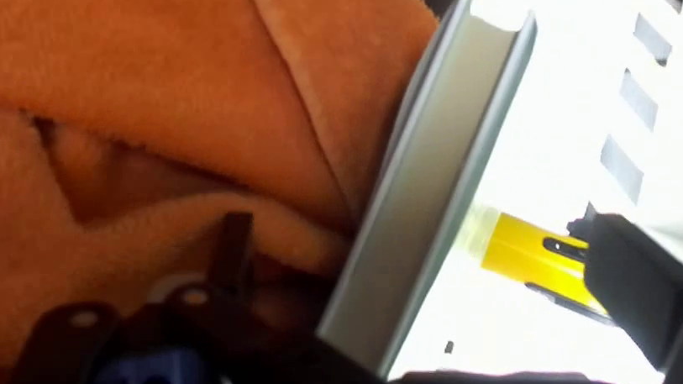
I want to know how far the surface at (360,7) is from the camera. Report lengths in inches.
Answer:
Looks like 8.5 inches.
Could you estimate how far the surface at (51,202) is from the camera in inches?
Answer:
Roughly 5.8 inches from the viewpoint.
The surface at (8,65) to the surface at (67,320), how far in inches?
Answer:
It's about 3.0 inches.
